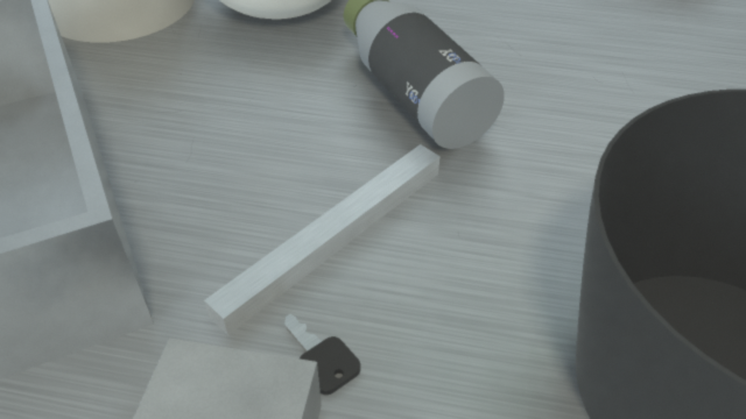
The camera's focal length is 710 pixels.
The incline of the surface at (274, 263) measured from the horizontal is 0 degrees.
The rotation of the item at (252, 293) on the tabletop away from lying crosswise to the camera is 46 degrees.
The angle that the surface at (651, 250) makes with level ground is 81 degrees.
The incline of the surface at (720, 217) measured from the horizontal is 81 degrees.
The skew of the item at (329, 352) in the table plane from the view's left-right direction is 51 degrees.
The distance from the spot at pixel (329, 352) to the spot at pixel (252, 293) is 4.3cm.
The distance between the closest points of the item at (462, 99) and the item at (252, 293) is 0.7cm.
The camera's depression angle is 47 degrees.
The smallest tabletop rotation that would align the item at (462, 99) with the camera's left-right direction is 61 degrees.
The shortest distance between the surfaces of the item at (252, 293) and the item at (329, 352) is 1.2cm.
